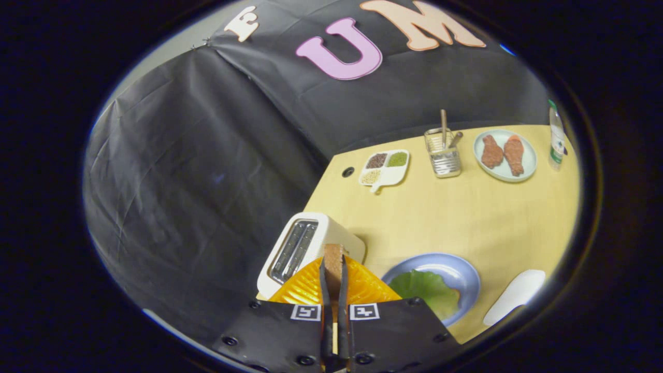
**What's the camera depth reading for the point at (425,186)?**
About 40.0 centimetres

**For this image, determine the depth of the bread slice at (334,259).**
About 12.6 centimetres

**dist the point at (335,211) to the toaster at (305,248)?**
About 27.9 centimetres

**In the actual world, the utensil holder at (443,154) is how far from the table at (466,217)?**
About 17.0 centimetres

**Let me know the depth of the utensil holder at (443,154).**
About 32.1 centimetres

